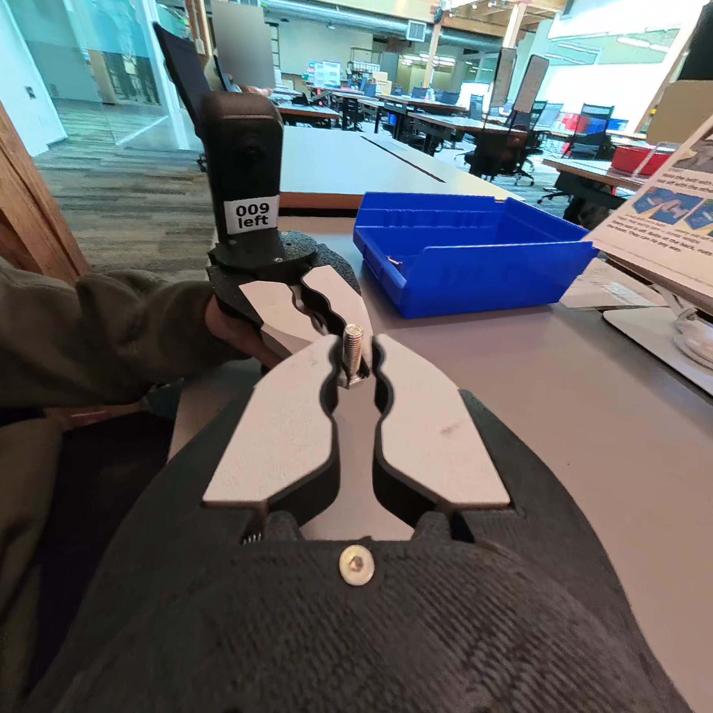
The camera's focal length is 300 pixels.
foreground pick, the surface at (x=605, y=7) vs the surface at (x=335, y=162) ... The surface at (x=335, y=162)
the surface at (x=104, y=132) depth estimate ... 13.6 feet
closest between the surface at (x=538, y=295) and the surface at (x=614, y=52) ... The surface at (x=538, y=295)
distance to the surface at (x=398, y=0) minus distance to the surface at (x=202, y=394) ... 14.9 feet
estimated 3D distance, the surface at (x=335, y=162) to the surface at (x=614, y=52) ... 22.9 feet
